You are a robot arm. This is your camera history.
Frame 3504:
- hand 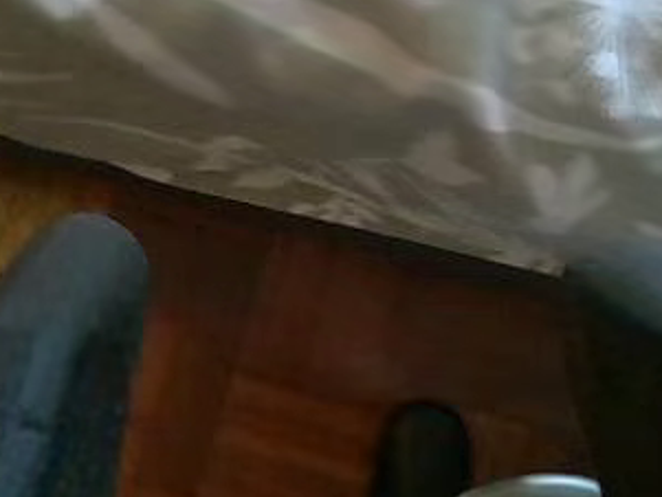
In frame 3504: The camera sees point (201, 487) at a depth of 67.8 centimeters.
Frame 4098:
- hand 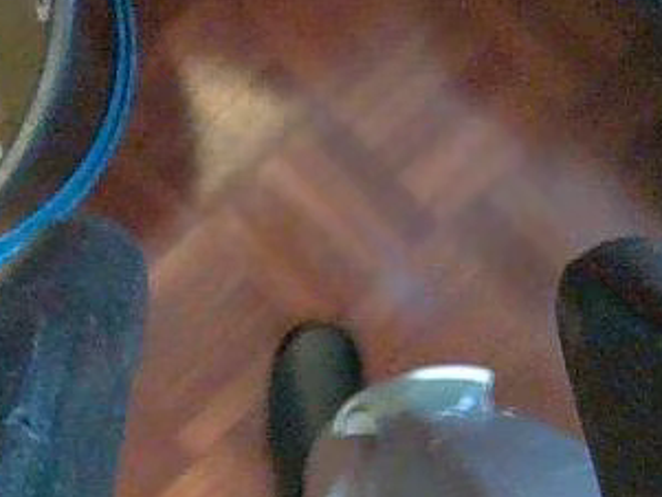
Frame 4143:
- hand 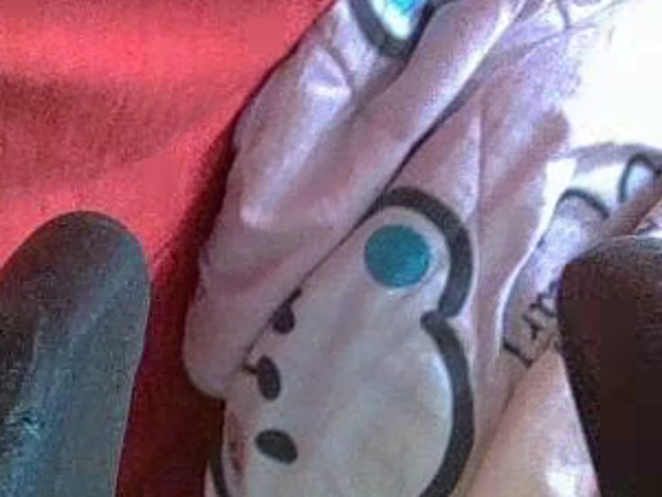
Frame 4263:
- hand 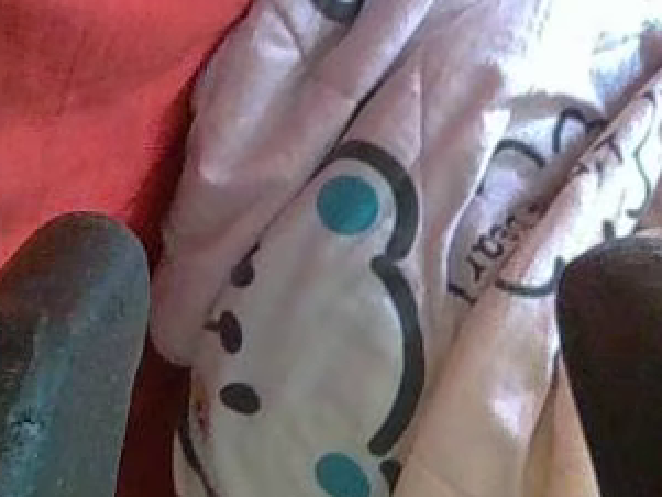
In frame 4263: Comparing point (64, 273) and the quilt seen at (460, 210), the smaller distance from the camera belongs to point (64, 273).
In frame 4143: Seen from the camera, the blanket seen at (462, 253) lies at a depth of 36.4 centimeters.
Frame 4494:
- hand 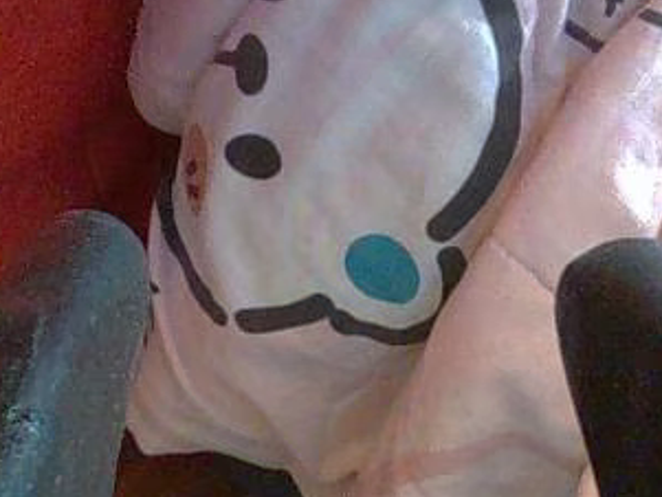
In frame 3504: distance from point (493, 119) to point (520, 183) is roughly 3.1 centimeters
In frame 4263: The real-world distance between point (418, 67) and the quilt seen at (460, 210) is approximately 6.4 centimeters.
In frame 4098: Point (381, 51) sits 64.6 centimeters from the camera.
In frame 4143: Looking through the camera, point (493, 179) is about 35.9 centimeters away.
